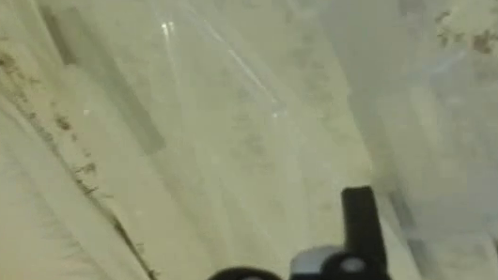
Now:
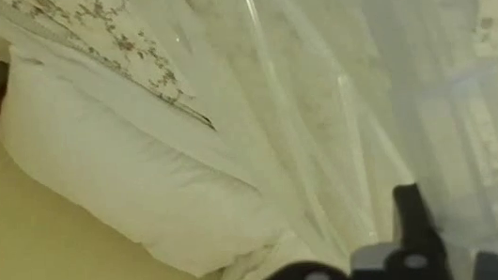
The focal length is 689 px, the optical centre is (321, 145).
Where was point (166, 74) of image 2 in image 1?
[89, 165]
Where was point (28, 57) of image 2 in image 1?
out of view
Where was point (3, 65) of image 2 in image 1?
out of view
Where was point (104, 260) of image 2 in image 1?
out of view
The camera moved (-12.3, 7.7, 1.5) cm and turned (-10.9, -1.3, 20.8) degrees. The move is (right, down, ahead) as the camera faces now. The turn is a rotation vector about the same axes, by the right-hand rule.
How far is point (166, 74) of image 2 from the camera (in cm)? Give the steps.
Same point in image 1: (89, 165)
Lens distortion: small
Corrected for the turn = (89, 165) rotated by (10.9, 1.3, -20.8) degrees = (104, 115)
Shift in x = 104 - 166 = -62 px
Pixels from centre = 104 - 321 = -217 px
Depth = (focal length * move right - pixels from centre * move ahead) / shift = (689 * (-12.3) - (-217) * 1.5) / (-62) = (-8474.7 - (-325.5)) / (-62) = -8149.2 / (-62) = 131.4 cm
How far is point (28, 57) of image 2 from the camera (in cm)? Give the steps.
Same point in image 1: out of view, so can't triangulate
Depth ≈ 141.0 cm
